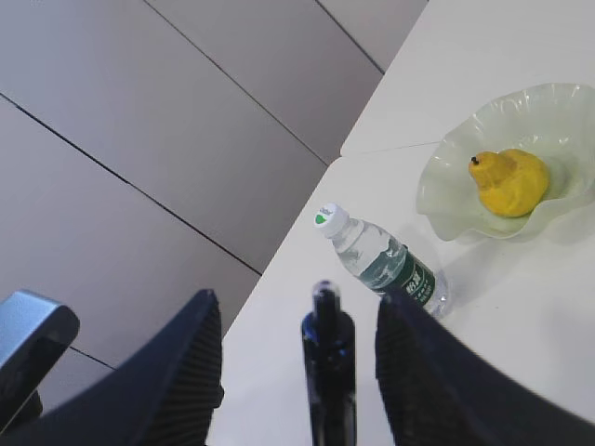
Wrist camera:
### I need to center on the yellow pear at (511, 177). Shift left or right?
right

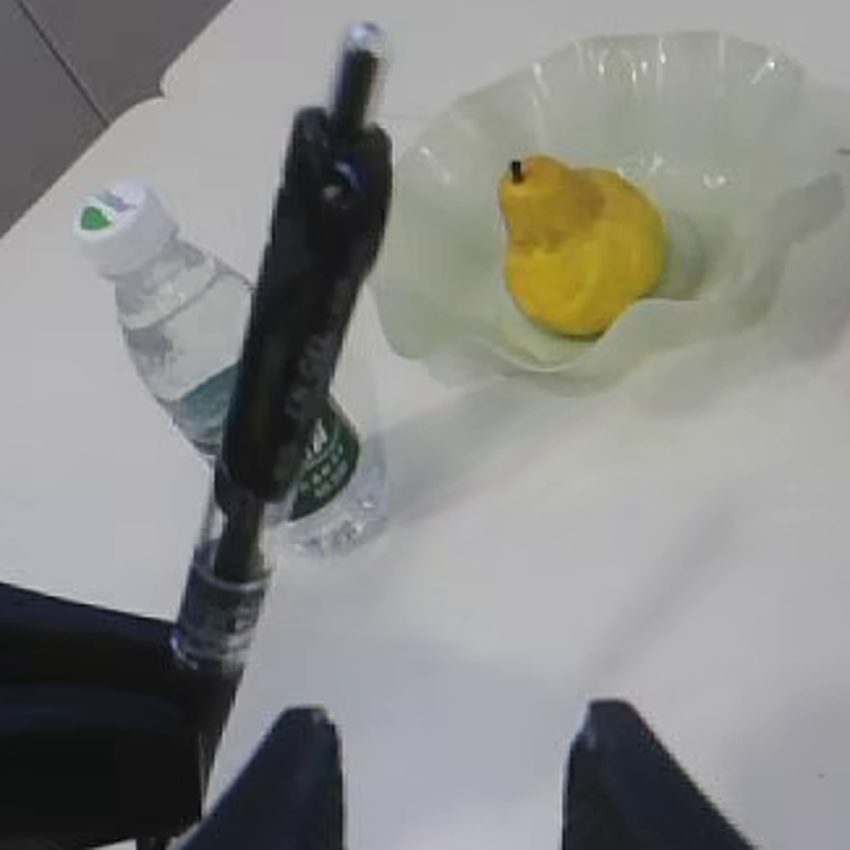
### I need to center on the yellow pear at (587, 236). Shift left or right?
right

